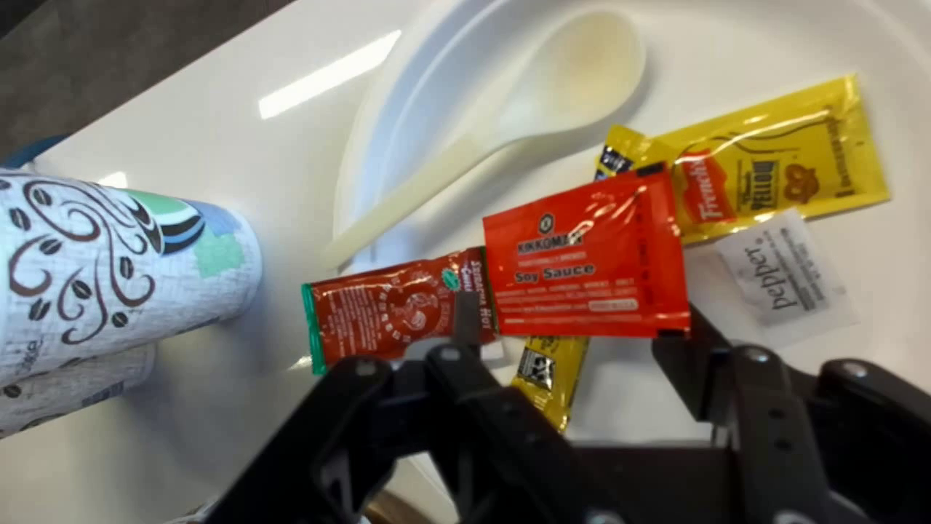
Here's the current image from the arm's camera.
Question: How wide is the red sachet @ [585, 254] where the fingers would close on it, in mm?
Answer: About 47 millimetres, judging by the image.

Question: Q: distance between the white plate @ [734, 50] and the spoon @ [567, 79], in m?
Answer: That's roughly 0.053 metres.

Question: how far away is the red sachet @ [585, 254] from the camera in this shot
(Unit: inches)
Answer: 6.6 inches or so.

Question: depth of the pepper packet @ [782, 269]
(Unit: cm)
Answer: About 16.4 centimetres.

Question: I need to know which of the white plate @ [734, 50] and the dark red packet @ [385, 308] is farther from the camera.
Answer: Farther: the dark red packet

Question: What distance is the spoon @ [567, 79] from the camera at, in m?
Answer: The camera is 0.187 metres from the spoon @ [567, 79].

